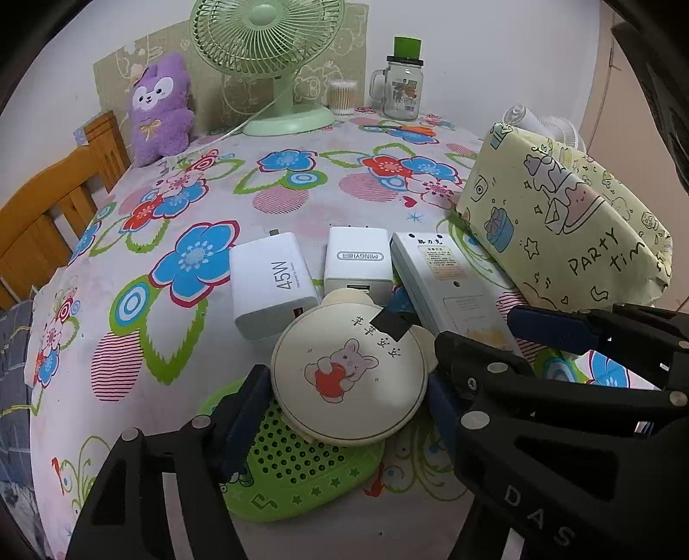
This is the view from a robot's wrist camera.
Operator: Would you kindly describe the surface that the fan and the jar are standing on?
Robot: They are on a table covered with a white cloth with a colourful floral pattern.
Operator: how far is the flowered tablecloth at <323, 207> from the round cream case at <349, 379> in real life
Use m.
Robot: about 0.163 m
Operator: Is the round cream case at <349, 379> nearer than 0.3 m to the camera or not? Yes or no?
Robot: yes
Operator: Give me the depth of the green perforated case at <302, 470>. Use m.
Robot: about 0.099 m
Operator: Tell me whether the smaller white charger at <358, 263> is closer to the camera than the flowered tablecloth at <323, 207>. Yes or no?
Robot: yes
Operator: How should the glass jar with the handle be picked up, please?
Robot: Gently, by its handle, keeping it upright
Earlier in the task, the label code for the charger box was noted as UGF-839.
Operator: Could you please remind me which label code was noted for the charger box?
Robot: UGF-839
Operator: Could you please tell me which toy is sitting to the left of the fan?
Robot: A purple plush toy
